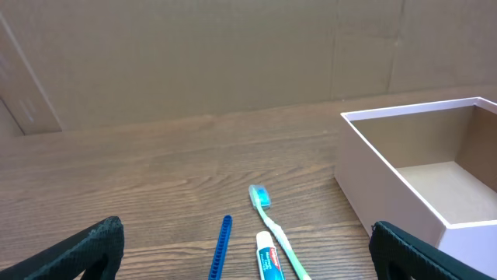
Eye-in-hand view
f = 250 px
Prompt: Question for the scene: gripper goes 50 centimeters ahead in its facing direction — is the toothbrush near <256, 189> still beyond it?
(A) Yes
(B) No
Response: B

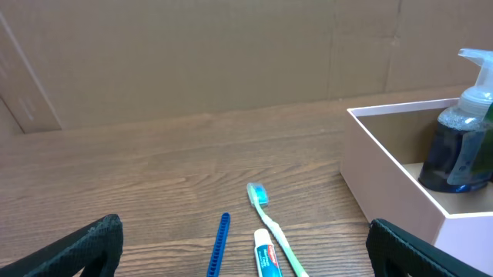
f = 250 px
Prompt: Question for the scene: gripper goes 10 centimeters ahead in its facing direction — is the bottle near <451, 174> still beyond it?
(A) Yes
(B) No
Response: A

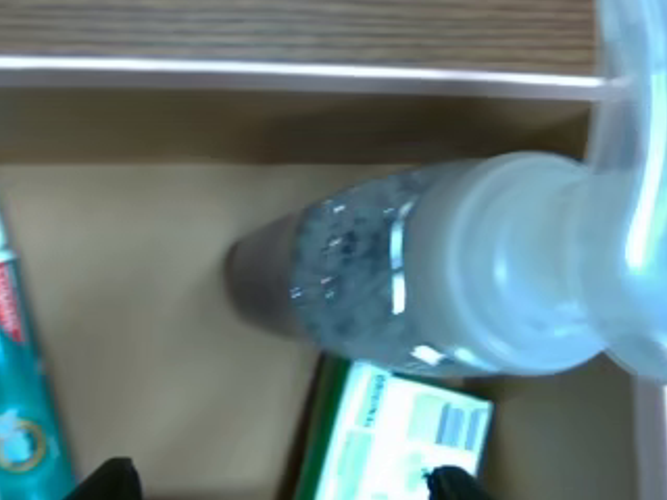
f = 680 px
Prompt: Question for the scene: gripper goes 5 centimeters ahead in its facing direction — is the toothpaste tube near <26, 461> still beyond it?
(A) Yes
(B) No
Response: A

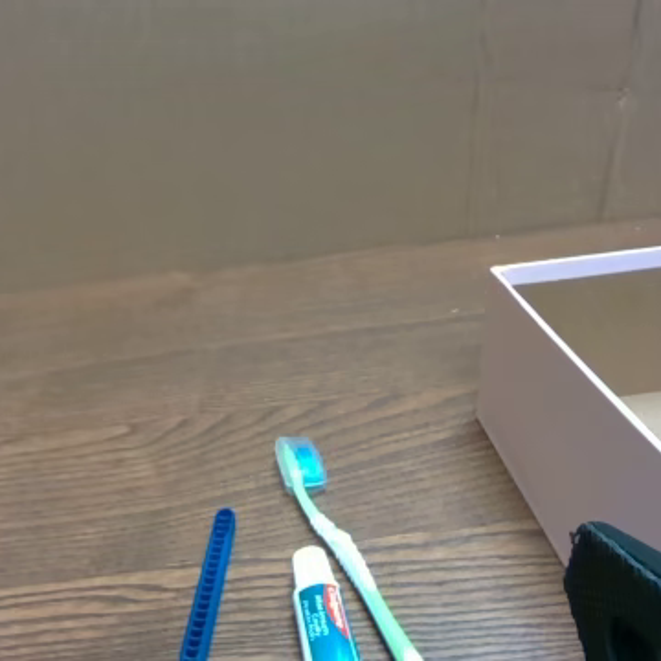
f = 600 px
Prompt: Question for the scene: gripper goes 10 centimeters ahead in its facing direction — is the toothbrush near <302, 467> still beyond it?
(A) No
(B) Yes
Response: B

